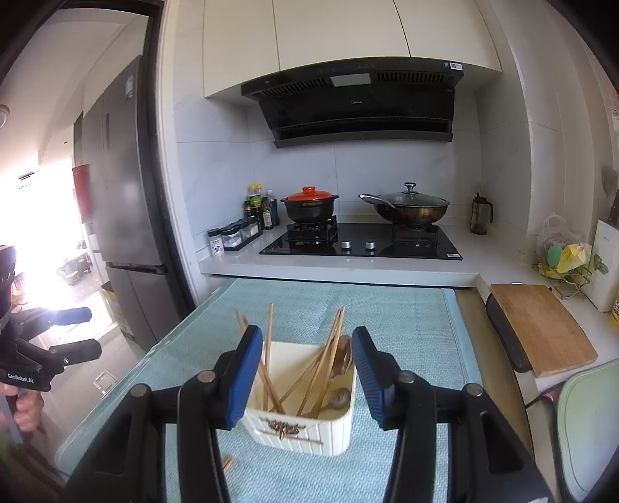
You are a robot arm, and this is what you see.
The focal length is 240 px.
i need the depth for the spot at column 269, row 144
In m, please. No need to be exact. 1.19
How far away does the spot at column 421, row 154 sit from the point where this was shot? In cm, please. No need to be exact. 98
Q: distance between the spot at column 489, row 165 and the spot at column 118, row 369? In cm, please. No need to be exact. 295
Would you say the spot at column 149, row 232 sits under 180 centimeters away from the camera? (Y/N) Y
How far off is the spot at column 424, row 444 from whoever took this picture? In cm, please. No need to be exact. 4
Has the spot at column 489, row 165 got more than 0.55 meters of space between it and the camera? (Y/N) Y
